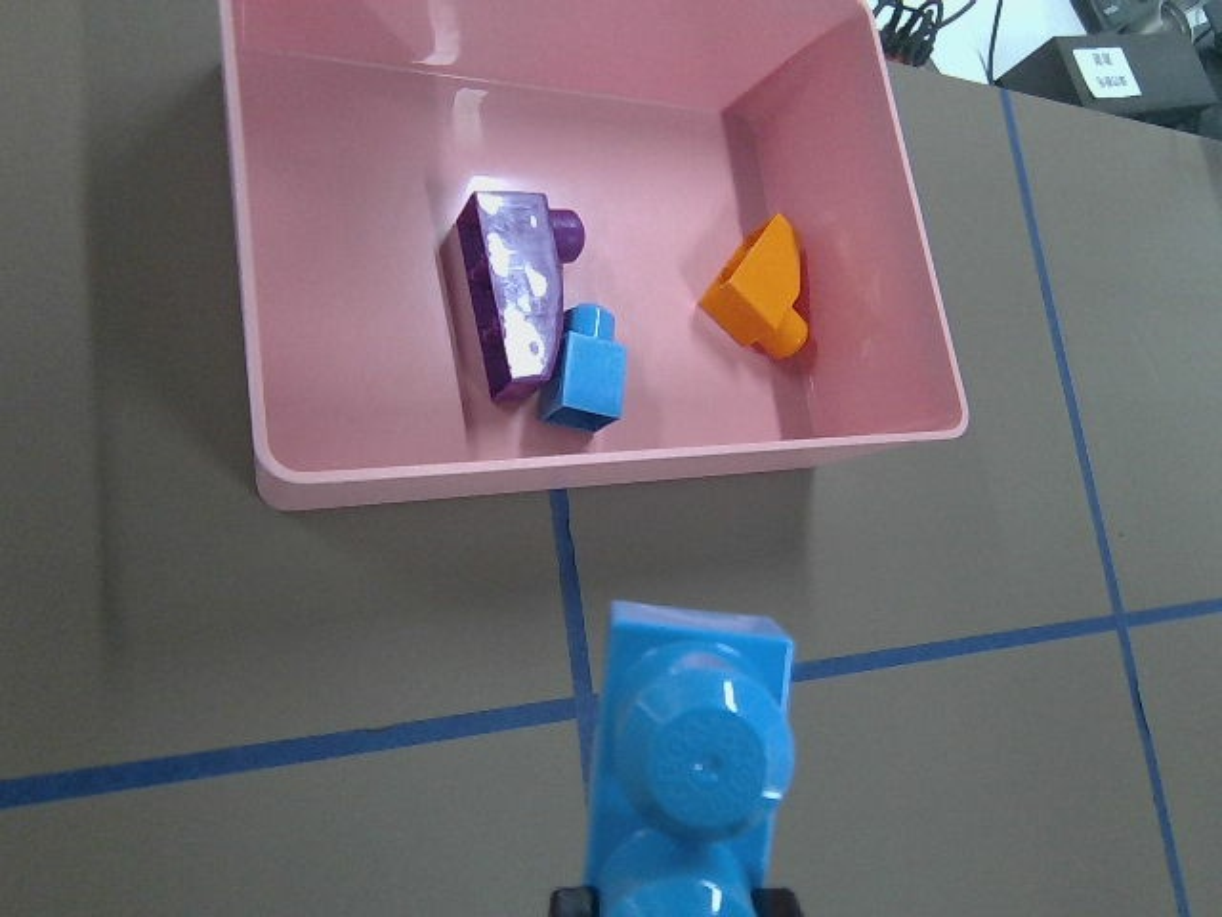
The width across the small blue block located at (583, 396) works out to 0.033 meters.
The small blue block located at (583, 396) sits 0.418 meters from the camera.
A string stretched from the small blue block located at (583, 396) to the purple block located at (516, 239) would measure 0.081 meters.
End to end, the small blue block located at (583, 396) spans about 0.060 meters.
